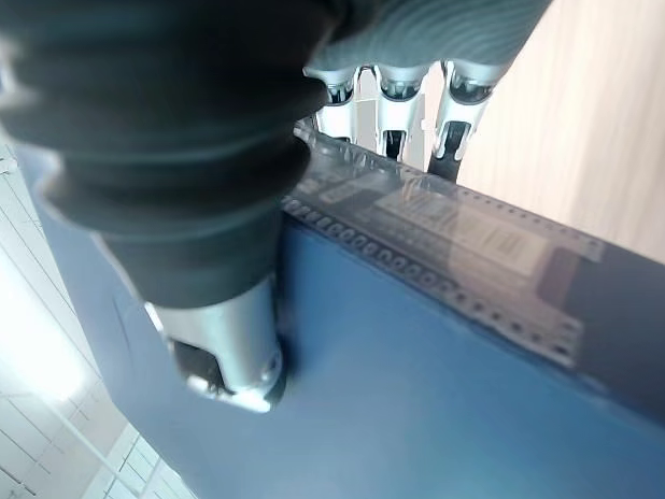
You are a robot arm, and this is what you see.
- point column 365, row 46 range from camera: 3.3 in
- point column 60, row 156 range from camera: 2.4 in
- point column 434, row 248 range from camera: 3.9 in
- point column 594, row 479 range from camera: 3.0 in
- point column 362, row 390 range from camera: 3.8 in
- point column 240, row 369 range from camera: 3.6 in
